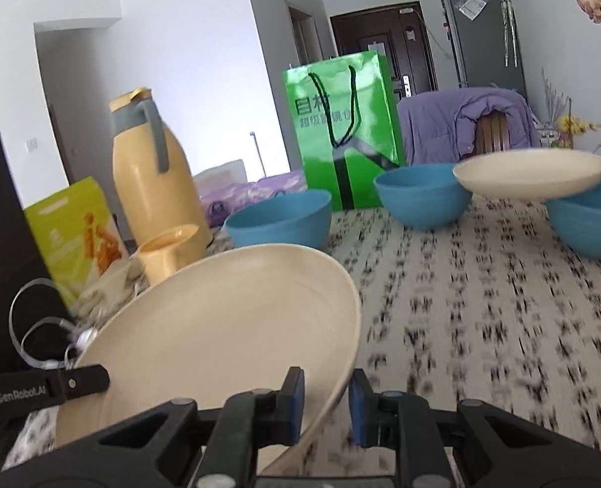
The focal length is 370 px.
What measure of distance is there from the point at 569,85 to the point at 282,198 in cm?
189.0

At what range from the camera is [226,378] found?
6.89 inches

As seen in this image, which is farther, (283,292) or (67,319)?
(67,319)

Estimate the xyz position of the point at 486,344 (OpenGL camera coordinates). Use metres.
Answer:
(0.144, -0.075, -0.250)

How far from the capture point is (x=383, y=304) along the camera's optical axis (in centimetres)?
34.2

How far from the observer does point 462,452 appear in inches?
2.77

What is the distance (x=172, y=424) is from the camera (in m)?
0.073

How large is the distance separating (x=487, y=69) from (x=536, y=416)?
305.0 cm

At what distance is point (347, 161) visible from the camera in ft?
1.996

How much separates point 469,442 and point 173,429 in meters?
0.067

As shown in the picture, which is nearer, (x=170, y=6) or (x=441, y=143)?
(x=441, y=143)

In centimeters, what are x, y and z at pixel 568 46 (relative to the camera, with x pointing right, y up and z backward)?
(134.1, 109.9, -132.3)

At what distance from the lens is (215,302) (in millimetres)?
223

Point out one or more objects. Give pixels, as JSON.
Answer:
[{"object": "cream plate", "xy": [530, 173]}]

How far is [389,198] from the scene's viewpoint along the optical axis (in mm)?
469

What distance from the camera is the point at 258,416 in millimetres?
86

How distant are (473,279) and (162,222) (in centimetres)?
47.8

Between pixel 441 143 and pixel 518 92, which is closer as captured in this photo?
pixel 441 143
